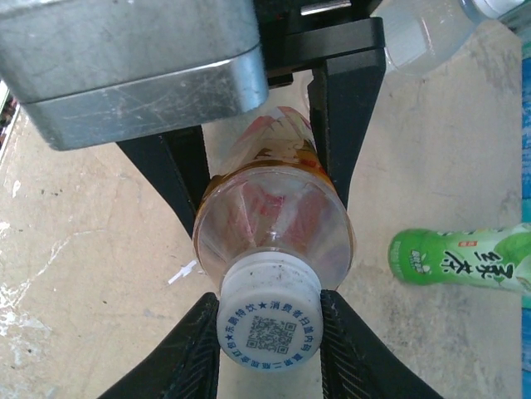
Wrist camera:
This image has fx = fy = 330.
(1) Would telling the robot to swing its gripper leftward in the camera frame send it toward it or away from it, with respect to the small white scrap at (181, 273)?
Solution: Toward it
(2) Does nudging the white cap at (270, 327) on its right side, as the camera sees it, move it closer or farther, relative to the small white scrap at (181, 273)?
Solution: Closer
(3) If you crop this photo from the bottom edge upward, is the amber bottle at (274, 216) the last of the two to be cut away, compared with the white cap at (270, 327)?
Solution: Yes
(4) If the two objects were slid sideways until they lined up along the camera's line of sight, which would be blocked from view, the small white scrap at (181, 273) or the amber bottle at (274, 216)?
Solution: The small white scrap
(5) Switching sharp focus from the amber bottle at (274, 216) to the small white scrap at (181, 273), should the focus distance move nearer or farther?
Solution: Farther
